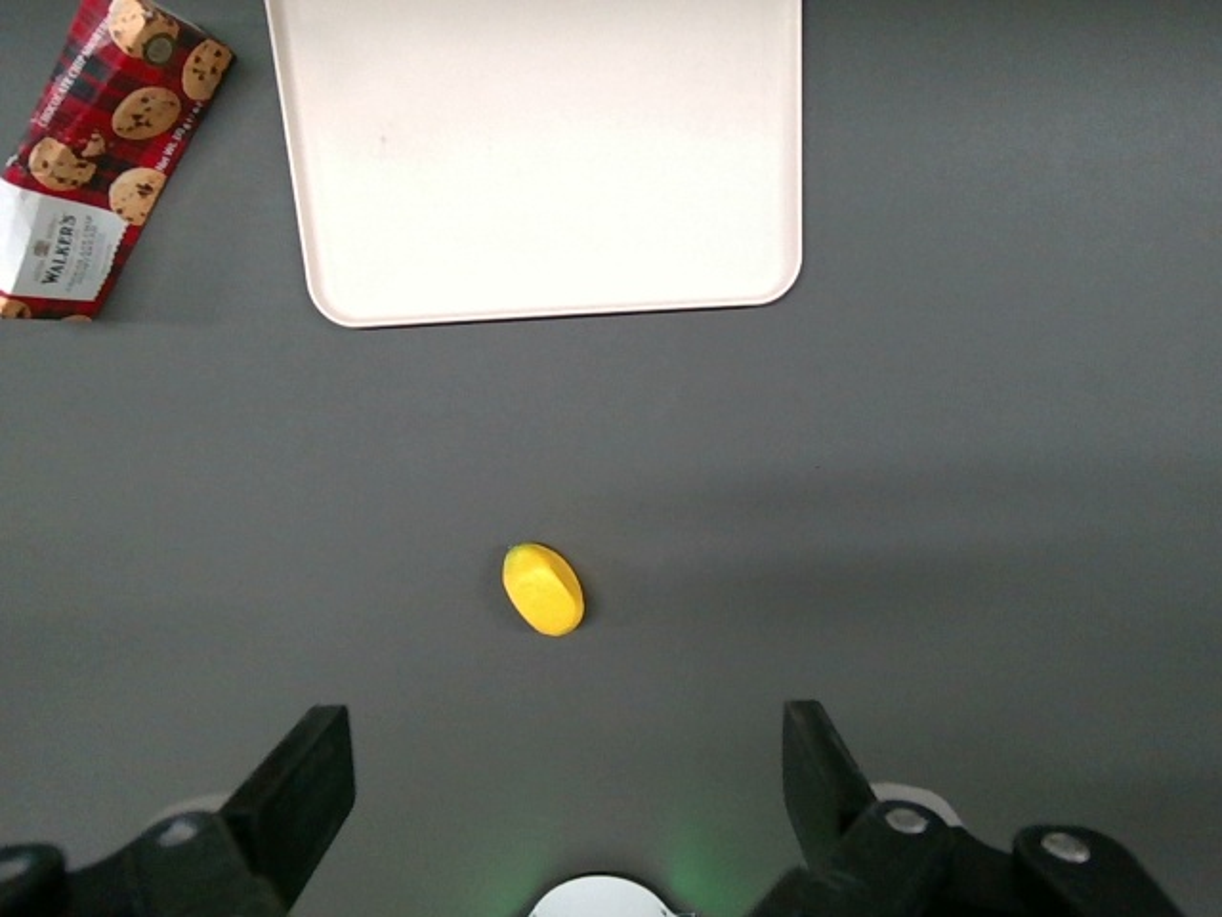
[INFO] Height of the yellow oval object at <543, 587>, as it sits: 0.034 metres
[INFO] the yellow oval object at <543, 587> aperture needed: 0.054 metres
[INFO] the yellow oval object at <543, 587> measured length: 0.081 metres
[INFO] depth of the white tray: 0.549 metres
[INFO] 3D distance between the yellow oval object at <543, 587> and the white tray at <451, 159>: 0.334 metres
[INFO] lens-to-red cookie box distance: 0.481 metres
